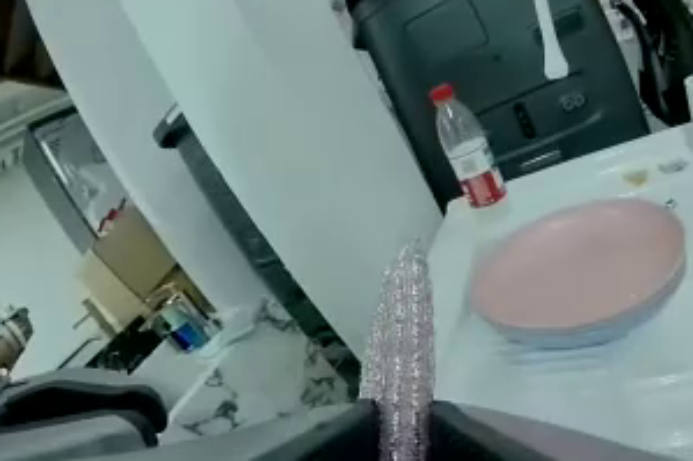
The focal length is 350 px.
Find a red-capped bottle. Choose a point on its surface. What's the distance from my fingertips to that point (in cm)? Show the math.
Where the fingertips would meet: pixel (377, 393), depth: about 10.7 cm
Red-capped bottle: pixel (455, 151), depth: about 50.9 cm
Ahead = object depth - fingertip depth = 50.9 - 10.7 = 40.2 cm
Right of the fingertips: about 9.0 cm
Down from the fingertips: about -16.9 cm
Distance = sqrt(ahead^2 + right^2 + down^2) = sqrt(40.2^2 + 9.0^2 + (-16.9)^2) = 44.5 cm
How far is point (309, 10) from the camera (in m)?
0.51
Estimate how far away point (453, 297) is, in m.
0.45
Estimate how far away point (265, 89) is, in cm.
43.6
